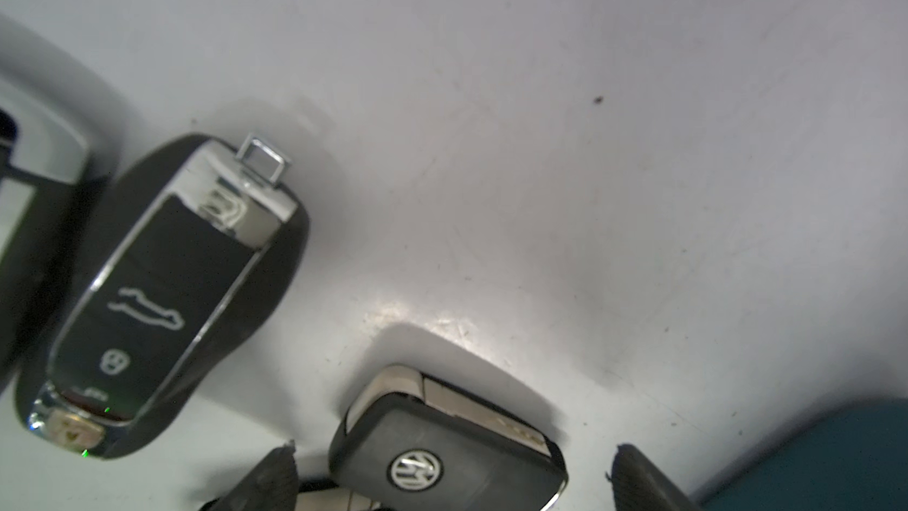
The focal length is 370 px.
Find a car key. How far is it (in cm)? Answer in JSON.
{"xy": [430, 450], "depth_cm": 9.0}
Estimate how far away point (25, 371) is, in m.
0.071
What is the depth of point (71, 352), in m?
0.064
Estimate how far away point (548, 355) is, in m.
0.101
